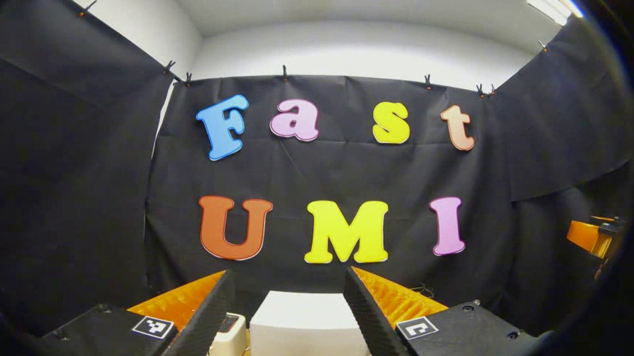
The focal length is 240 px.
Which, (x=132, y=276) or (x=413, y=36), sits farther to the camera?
(x=413, y=36)

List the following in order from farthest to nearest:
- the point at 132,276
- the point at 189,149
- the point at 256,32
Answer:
the point at 256,32 > the point at 189,149 > the point at 132,276

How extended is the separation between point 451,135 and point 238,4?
7.182 feet

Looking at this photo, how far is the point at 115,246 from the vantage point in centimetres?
61.3

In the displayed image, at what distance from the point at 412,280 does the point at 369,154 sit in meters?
0.627

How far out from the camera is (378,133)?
3.299 feet

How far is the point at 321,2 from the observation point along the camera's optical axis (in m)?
1.581

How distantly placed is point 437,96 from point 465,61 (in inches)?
42.72

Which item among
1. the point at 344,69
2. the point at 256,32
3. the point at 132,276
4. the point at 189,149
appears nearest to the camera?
the point at 132,276

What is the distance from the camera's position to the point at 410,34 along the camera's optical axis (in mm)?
1670

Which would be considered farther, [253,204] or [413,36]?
[413,36]

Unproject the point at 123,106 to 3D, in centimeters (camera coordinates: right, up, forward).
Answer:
(-80.3, 34.1, 68.6)

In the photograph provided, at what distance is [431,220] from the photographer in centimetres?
87.9

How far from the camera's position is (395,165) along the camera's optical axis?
961mm

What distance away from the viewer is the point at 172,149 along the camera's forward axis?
0.923m

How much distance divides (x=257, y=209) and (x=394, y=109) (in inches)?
32.30

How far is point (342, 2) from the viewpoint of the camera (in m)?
1.578

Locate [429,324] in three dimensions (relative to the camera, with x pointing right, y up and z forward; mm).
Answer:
(48, -69, 70)

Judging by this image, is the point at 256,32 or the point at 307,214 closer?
the point at 307,214

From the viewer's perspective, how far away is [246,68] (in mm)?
1598

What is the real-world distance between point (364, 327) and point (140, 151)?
3.509 feet

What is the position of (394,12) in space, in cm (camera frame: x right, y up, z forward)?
(81.7, 180.9, 164.7)

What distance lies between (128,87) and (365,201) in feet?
3.843
